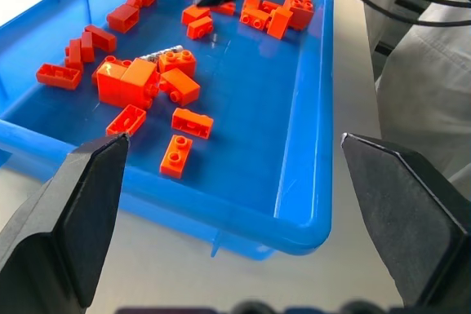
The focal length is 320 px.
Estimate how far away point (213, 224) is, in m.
0.150
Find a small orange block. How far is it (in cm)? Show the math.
Location: (175, 156)
Edges: (166, 153), (186, 159)
Apparent size = √((186 − 166)² + (159 − 153)²) = 21 px
Actual size ≈ 1.5 cm
Depth = focal length × actual size / apparent size = 320 × 1.5 / 21 = 22.9 cm
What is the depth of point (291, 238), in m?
0.146
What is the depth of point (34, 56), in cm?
24.7
